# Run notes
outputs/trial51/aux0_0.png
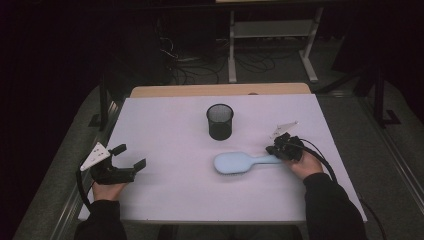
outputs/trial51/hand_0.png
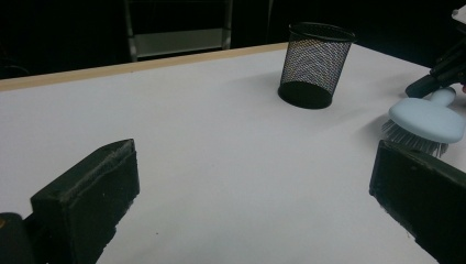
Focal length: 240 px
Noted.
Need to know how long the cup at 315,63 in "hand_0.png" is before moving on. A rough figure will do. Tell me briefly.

119 mm, roughly.

